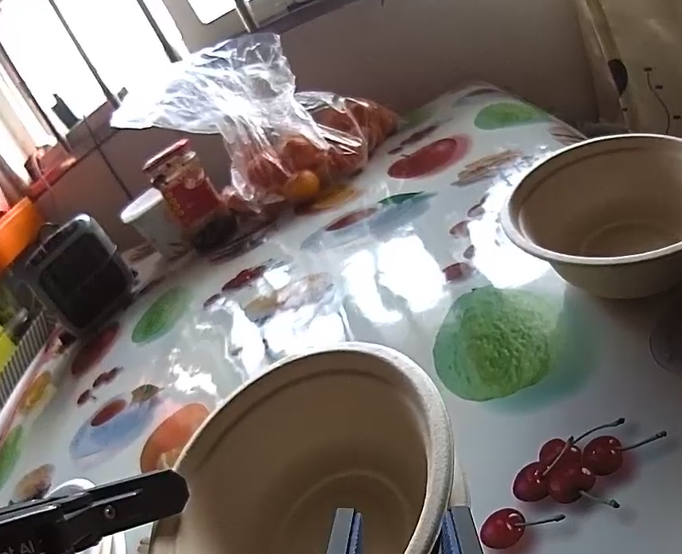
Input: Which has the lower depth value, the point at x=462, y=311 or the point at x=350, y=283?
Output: The point at x=462, y=311 is closer.
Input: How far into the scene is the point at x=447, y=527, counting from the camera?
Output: 9.8 cm or so.
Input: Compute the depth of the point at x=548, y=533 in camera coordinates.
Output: It's roughly 15.4 cm from the lens.
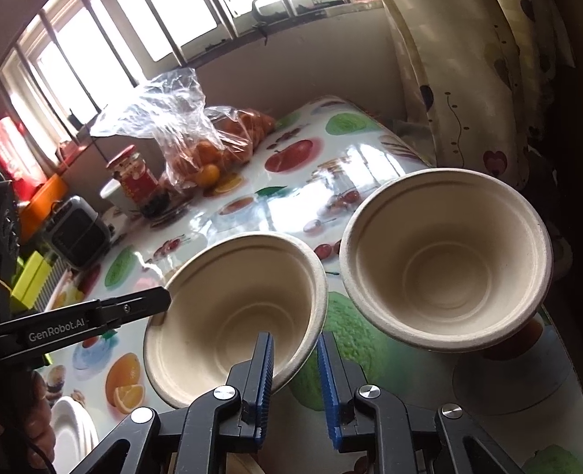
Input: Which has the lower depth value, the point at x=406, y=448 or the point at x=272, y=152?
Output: The point at x=406, y=448 is closer.
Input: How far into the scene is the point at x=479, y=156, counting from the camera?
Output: 34.2 cm or so.
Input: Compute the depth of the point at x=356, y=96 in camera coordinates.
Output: It's roughly 58.6 cm from the lens.
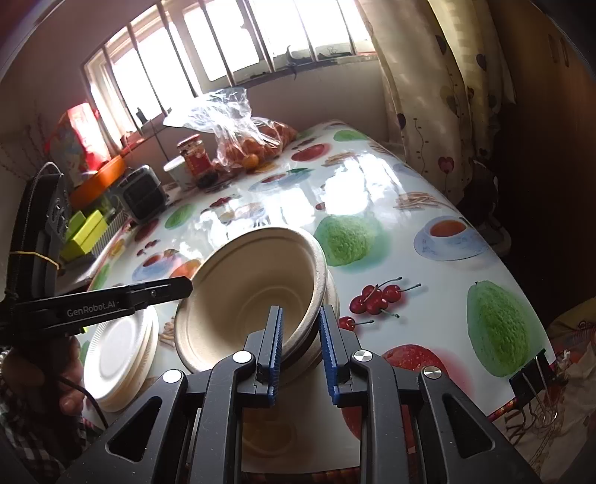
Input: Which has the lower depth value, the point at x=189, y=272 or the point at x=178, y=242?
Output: The point at x=189, y=272 is closer.
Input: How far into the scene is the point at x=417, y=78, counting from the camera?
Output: 35.0 cm or so.
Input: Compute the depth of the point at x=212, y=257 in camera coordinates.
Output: It's roughly 19.3 cm from the lens.
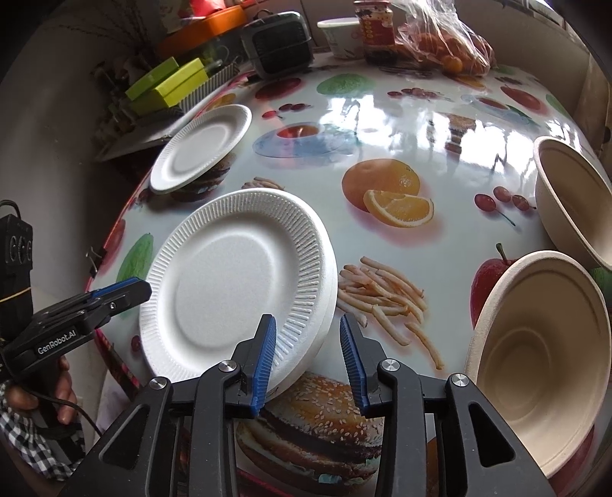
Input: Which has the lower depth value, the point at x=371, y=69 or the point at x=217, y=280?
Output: The point at x=217, y=280 is closer.
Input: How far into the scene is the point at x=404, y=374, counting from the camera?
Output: 6.8 cm or so.
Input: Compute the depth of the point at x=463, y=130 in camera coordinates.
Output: It's roughly 18.3 cm from the lens.
